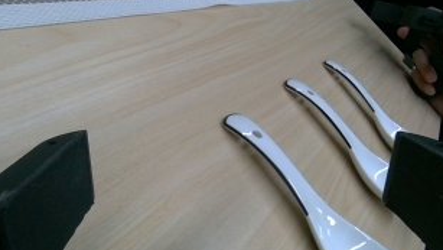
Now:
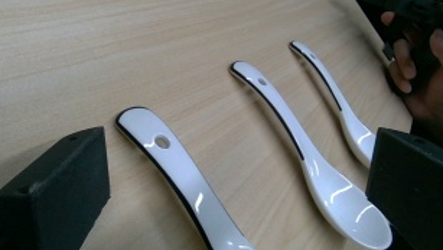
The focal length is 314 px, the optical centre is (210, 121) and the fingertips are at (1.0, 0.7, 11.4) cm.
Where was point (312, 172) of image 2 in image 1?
[359, 157]
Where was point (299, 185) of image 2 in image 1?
[349, 169]
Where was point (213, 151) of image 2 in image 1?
[284, 143]
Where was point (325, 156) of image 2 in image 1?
[367, 146]
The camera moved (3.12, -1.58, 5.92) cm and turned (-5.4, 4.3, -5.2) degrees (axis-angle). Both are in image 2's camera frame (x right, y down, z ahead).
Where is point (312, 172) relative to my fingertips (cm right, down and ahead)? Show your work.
In image 1: (359, 157)
Lens distortion: small
Without the rotation = (359, 157) rotated by (5.4, -4.3, 5.2) degrees = (328, 138)
Shift in y = 138 - 172 = -34 px
Pixels from centre = 138 - 121 = 17 px
Depth = (focal length × move down - pixels from centre × move ahead) / shift = (314 × (-1.58) - 17 × 5.92) / (-34) = (-496.12 - 100.64) / (-34) = -596.76 / (-34) = 17.6 cm
Right of the camera = (x - centre x) × depth / focal length = (312 - 210) × 17.6 / 314 = 5.7 cm
Down from the camera = (y - centre y) × depth / focal length = (172 - 121) × 17.6 / 314 = 2.9 cm
Offset = (right, down, depth) - fingertips = (5.7, 2.9, 17.6) - (1.0, 0.7, 11.4) = (4.7, 2.2, 6.2) cm
Would the fingertips close on that exact spot? no
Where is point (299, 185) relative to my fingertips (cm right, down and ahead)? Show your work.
In image 1: (349, 169)
Lens distortion: small
Without the rotation = (349, 169) rotated by (5.4, -4.3, 5.2) degrees = (317, 149)
Shift in y = 149 - 185 = -36 px
Pixels from centre = 149 - 121 = 28 px
Depth = (focal length × move down - pixels from centre × move ahead) / shift = (314 × (-1.58) - 28 × 5.92) / (-36) = (-496.12 - 165.76) / (-36) = -661.88 / (-36) = 18.4 cm
Right of the camera = (x - centre x) × depth / focal length = (299 - 210) × 18.4 / 314 = 5.2 cm
Down from the camera = (y - centre y) × depth / focal length = (185 - 121) × 18.4 / 314 = 3.8 cm
Offset = (right, down, depth) - fingertips = (5.2, 3.8, 18.4) - (1.0, 0.7, 11.4) = (4.2, 3.1, 7.0) cm
Would the fingertips close on that exact spot? no
